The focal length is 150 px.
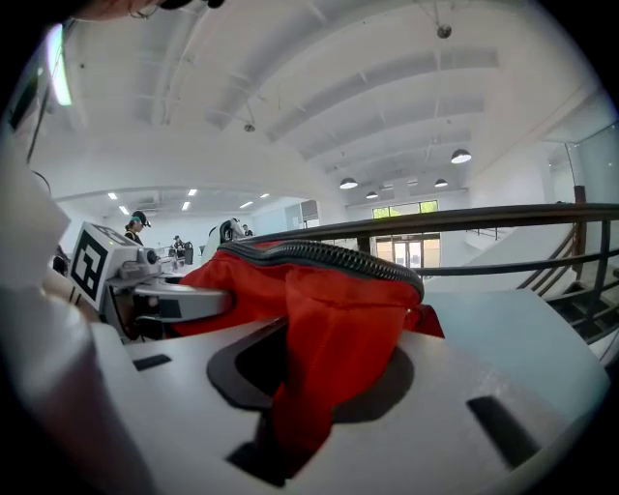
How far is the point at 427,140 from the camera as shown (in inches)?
131.68

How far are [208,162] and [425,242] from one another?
955.8 cm

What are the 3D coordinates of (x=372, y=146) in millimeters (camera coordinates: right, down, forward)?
(2096, -3290, 4150)

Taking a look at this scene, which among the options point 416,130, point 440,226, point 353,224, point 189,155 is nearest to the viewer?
point 440,226

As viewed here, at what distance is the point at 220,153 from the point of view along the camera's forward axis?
2.780 meters

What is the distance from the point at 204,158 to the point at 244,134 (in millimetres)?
1207

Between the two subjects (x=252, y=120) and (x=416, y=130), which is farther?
(x=416, y=130)

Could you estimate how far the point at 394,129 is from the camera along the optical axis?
3.215 metres

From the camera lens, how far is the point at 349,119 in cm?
307.4

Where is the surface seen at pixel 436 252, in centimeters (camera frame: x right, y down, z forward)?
(672.7, 48.1, 633.2)

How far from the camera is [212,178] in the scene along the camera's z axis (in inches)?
110.26

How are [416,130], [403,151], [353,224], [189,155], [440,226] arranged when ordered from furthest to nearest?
[403,151], [416,130], [189,155], [353,224], [440,226]

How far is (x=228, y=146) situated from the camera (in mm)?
2881

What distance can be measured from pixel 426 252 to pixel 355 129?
23.109ft

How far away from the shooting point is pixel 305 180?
5.199 m

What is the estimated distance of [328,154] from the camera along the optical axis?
4.701m

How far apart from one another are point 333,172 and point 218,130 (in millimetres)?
4761

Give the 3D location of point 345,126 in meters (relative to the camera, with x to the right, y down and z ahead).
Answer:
(0.979, -3.292, 3.351)

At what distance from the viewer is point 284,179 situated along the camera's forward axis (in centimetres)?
451.0

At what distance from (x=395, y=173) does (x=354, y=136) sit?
3.092m

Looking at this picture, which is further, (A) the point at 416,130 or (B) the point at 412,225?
(A) the point at 416,130

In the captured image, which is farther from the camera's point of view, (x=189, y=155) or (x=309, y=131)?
(x=309, y=131)

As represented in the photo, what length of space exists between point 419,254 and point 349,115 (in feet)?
24.415
